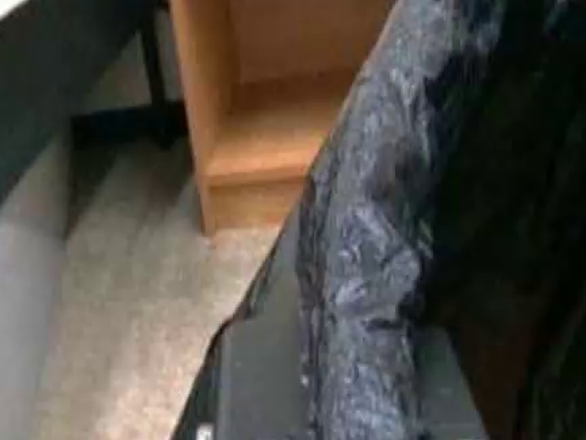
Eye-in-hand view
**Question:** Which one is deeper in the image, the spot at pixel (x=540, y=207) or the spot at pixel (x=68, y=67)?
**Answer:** My answer is the spot at pixel (x=68, y=67).

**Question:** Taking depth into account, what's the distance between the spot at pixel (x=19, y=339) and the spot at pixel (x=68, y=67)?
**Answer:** I get 9.1 in.

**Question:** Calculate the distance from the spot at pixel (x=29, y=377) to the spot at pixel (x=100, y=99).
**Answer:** Around 23.7 in, point to point.

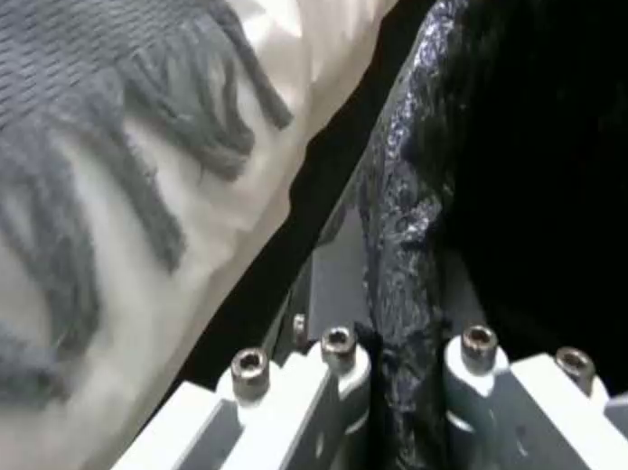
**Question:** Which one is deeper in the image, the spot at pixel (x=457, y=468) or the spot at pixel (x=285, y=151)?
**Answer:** My answer is the spot at pixel (x=285, y=151).

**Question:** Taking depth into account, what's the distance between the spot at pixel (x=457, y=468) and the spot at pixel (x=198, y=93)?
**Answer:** I get 10.6 in.

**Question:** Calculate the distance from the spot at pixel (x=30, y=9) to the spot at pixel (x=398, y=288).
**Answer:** Around 9.5 in, point to point.

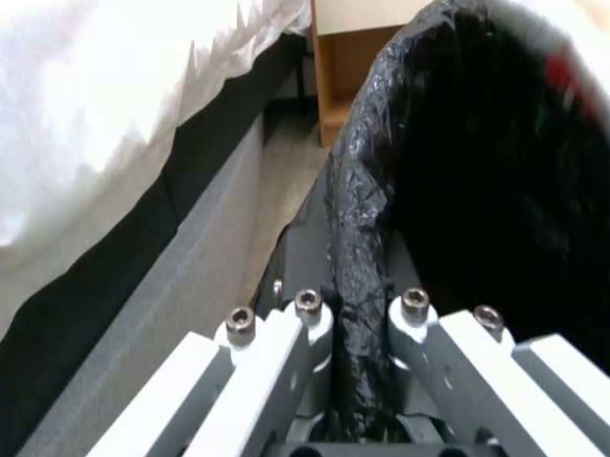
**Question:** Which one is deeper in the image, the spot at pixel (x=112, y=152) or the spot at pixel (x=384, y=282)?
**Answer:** My answer is the spot at pixel (x=112, y=152).

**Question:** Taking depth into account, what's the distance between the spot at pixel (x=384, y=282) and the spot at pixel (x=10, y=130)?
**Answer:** I get 9.6 in.

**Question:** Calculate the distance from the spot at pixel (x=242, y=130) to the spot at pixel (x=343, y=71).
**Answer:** Around 28.3 in, point to point.

